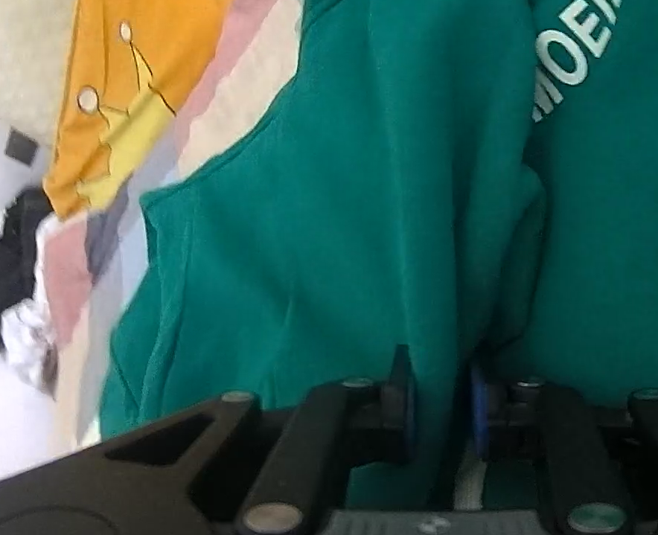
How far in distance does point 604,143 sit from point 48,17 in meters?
1.103

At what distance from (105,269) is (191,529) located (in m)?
0.789

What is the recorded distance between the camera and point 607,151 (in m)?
0.137

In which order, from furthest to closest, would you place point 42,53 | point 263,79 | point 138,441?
point 42,53 → point 263,79 → point 138,441

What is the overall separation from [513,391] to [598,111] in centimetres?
9.1

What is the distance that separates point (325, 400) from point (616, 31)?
136 mm

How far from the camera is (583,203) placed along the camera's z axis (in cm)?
13.9

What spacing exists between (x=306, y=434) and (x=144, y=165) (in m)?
0.752

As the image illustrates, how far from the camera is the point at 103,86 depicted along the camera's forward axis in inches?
34.19

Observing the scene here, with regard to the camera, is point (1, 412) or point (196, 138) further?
point (1, 412)

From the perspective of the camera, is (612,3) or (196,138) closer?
(612,3)

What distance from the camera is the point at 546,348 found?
132 mm

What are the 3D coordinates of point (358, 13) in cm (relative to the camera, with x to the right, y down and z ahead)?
(1.0, -11.8, 23.8)

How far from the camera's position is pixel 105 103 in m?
0.881

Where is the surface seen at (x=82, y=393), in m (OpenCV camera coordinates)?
(-0.358, 0.180, 0.722)

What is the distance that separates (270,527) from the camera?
0.196 feet

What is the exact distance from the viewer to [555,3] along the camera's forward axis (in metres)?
0.162

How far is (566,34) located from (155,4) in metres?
0.762

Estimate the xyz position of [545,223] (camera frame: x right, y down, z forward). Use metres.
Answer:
(0.059, -0.012, 0.142)

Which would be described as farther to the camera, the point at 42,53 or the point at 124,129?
the point at 42,53

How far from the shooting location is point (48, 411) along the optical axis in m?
1.333

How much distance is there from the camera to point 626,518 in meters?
0.053

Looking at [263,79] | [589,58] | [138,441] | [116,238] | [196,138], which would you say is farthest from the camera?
[116,238]
